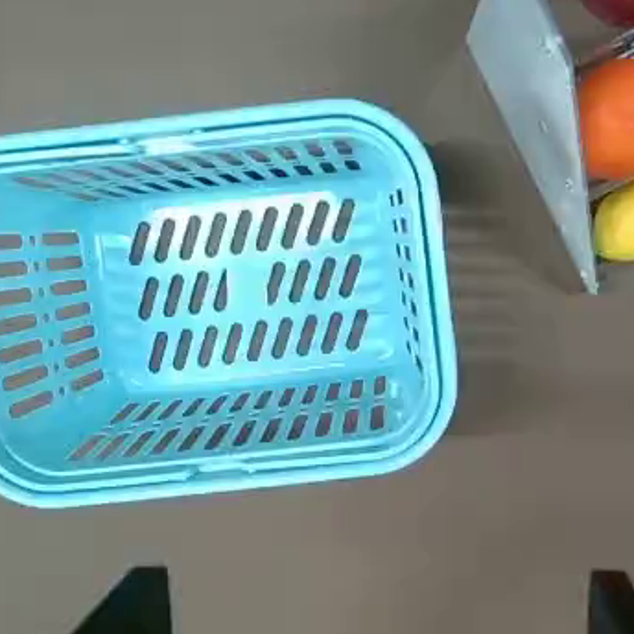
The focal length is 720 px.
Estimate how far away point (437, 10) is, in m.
0.581
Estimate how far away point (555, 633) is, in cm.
67.5
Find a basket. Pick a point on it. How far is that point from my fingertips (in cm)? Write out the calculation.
Where the fingertips would meet: at (383, 581), depth ≈ 15.6 cm
Basket: at (188, 483), depth ≈ 45.6 cm
Ahead = object depth - fingertip depth = 45.6 - 15.6 = 30.0 cm
Right of the fingertips ≈ -14.0 cm
Down from the fingertips ≈ 3.5 cm
Straight-line distance = sqrt(ahead^2 + right^2 + down^2) = sqrt(30.0^2 + (-14.0)^2 + 3.5^2) = 33.3 cm
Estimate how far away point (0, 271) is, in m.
0.486
